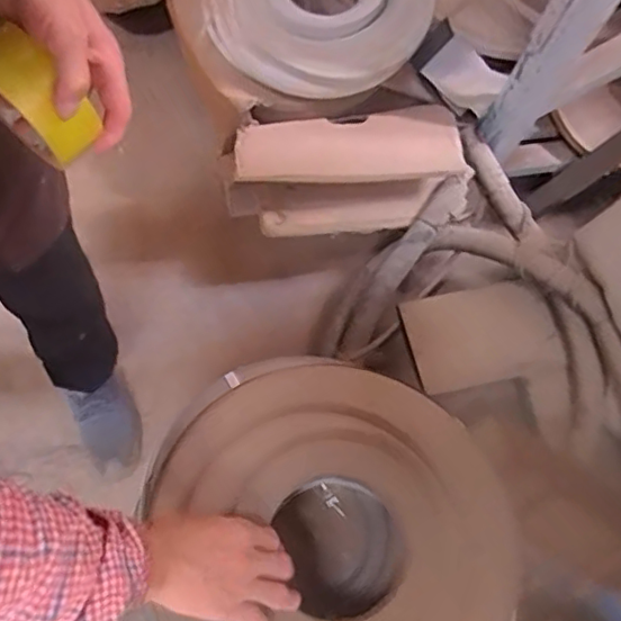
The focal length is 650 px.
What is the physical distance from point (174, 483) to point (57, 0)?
1.376ft

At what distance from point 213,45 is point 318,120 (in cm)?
21.5

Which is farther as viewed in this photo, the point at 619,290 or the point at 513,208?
the point at 513,208

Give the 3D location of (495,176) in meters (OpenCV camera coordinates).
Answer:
(0.311, -0.227, 1.157)

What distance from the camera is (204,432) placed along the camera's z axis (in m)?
0.662

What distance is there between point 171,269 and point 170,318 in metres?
0.098

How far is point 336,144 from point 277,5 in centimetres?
22.7

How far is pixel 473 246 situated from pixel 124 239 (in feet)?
2.202

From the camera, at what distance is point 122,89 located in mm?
484

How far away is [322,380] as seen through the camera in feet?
2.319

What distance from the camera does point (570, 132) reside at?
4.097 ft

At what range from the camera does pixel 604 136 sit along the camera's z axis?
1.245 meters

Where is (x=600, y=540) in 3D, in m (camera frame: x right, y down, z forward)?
(0.390, 0.315, 0.905)

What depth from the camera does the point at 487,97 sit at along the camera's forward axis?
1153mm

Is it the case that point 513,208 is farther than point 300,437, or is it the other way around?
point 513,208

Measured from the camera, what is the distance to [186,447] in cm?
65.0

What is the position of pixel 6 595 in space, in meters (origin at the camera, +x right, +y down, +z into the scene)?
(-0.158, 0.148, 0.317)

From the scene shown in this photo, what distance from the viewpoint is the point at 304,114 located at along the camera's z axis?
3.536 ft

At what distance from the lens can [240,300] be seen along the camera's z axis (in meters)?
1.264

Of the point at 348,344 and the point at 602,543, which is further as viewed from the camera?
the point at 348,344

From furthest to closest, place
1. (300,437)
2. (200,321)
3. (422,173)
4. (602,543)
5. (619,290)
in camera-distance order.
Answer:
(200,321) → (422,173) → (619,290) → (602,543) → (300,437)

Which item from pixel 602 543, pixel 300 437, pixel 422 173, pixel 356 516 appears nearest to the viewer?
pixel 300 437
